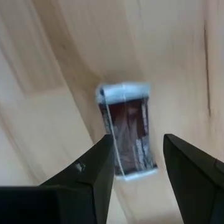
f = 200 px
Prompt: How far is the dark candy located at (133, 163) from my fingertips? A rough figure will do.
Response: 3 cm

